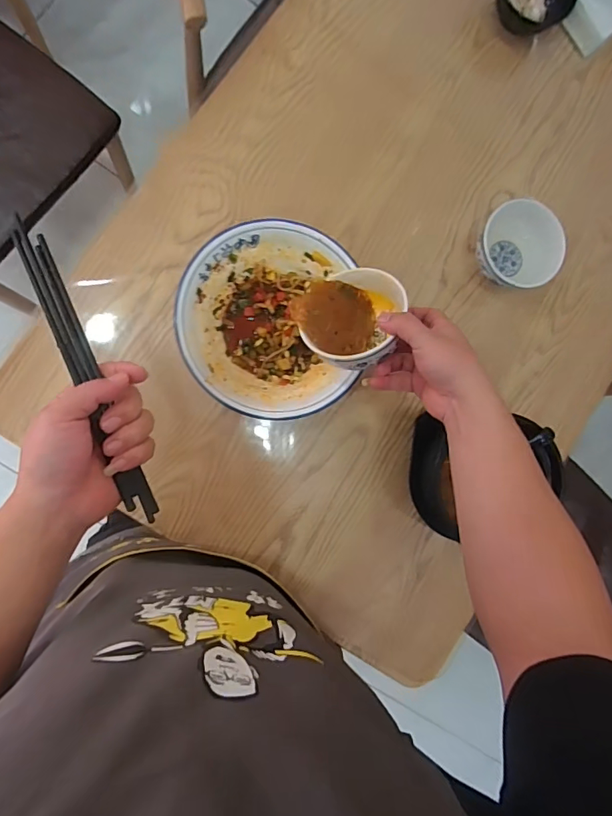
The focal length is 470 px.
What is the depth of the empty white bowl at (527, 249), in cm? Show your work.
Endpoints: (522, 198), (522, 289)
Physical size ≈ 12.3 cm
Size in pixels = 289 - 198 = 91 px
Distance from the camera = focal length × physical size / size in pixels = 470 × 12.3 / 91 = 63.5 cm
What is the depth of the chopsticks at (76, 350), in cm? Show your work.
Endpoints: (19, 218), (148, 521)
Physical size ≈ 26.7 cm
Size in pixels = √((148 - 19)² + (521 - 218)²) = 329 px
Distance from the camera = focal length × physical size / size in pixels = 470 × 26.7 / 329 = 38.1 cm
